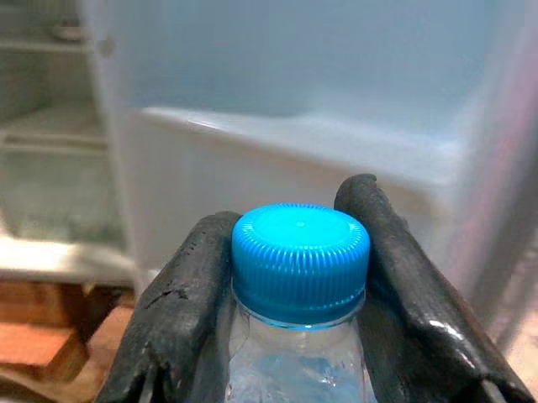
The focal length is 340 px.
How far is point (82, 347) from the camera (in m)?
0.756
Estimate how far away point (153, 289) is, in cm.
6.3
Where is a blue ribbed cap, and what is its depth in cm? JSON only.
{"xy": [299, 255], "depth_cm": 6.4}
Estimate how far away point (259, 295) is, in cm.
6.8
